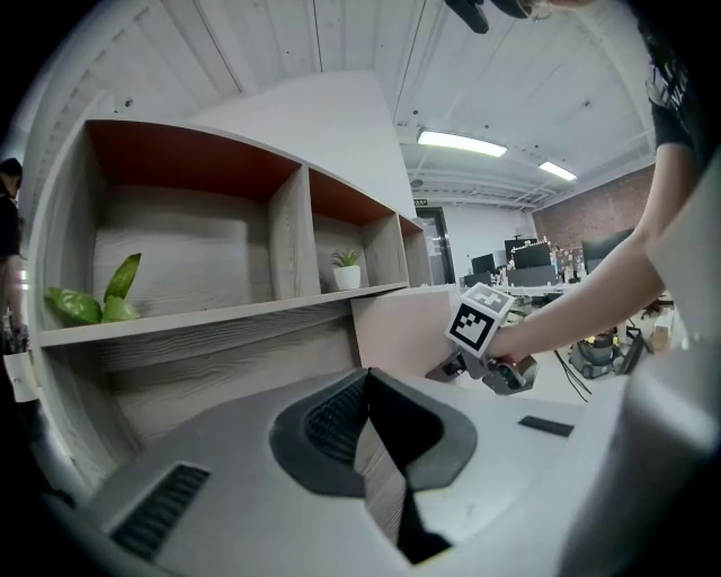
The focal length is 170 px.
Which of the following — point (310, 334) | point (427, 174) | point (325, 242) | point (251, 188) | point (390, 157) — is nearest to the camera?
point (251, 188)

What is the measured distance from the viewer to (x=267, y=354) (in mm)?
274

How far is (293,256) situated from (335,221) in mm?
249

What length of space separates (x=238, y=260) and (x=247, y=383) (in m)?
0.215

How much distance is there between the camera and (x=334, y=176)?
0.899ft

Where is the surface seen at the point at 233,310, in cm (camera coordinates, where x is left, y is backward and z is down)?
(12.8, -14.1, 2.4)

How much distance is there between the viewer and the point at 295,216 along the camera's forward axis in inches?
9.35

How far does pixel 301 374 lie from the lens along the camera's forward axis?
0.323 metres

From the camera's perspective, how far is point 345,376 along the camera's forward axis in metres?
0.095

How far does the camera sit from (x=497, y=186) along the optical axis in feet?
8.426

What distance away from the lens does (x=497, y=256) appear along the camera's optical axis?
334.2cm

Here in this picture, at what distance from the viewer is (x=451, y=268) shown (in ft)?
11.490

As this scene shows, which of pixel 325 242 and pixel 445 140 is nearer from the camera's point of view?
pixel 325 242

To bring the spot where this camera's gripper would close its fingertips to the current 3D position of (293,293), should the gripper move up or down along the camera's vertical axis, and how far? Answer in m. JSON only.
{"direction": "up", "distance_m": 0.041}

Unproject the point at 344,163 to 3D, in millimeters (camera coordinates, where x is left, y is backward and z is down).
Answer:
(69, -490, -405)

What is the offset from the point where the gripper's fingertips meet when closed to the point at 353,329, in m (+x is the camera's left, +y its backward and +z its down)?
(0.041, -0.354, 0.069)

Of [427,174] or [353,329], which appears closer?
[353,329]

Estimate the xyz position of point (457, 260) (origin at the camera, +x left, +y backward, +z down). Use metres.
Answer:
(-2.054, -3.467, -0.552)

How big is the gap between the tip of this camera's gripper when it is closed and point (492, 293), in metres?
0.209

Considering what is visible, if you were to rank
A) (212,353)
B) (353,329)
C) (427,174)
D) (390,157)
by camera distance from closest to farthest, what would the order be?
(212,353)
(353,329)
(390,157)
(427,174)

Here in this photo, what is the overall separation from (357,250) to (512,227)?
4762 mm

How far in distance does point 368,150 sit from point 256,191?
1.873 ft

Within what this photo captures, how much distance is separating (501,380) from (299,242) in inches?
14.09

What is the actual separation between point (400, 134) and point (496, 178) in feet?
7.375

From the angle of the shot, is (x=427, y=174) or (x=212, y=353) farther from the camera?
(x=427, y=174)

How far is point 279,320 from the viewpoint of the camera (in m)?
0.292

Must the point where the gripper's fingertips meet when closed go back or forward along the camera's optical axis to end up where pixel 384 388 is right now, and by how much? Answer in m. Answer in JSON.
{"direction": "back", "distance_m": 0.021}
